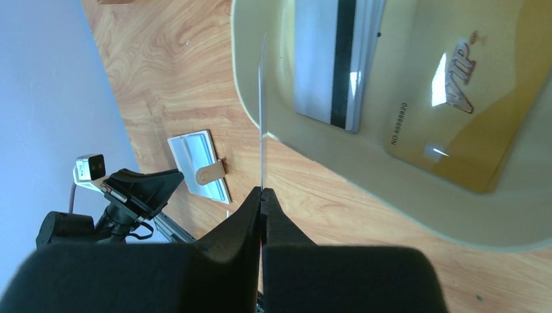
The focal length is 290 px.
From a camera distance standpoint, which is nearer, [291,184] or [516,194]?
[516,194]

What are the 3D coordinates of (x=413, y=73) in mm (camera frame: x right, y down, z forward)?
(69, -41, 143)

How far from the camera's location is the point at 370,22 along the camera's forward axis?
152 millimetres

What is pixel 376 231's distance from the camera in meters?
0.21

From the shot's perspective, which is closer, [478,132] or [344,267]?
[344,267]

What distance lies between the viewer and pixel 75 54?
75.8 centimetres

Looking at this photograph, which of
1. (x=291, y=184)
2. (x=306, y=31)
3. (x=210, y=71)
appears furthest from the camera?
(x=210, y=71)

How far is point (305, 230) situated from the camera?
27.7cm

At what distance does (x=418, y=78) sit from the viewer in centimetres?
14.2

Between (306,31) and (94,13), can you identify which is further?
(94,13)

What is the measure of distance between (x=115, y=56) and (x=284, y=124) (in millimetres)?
604

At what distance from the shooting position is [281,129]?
7.76 inches

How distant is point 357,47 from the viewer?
0.16m

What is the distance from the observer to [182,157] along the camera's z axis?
46.7 centimetres

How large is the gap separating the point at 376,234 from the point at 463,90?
0.387ft

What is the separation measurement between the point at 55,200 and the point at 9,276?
209 millimetres

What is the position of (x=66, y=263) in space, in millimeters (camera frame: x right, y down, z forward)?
(-23, 12, 32)

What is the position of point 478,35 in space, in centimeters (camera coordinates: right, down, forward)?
(8.3, -5.0, 11.7)

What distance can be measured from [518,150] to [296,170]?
16.1 cm

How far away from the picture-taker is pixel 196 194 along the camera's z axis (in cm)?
48.8

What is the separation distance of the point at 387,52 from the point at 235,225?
12.1cm

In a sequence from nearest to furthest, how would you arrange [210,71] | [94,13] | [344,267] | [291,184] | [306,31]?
[344,267] < [306,31] < [291,184] < [210,71] < [94,13]

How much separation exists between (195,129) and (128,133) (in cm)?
51.0
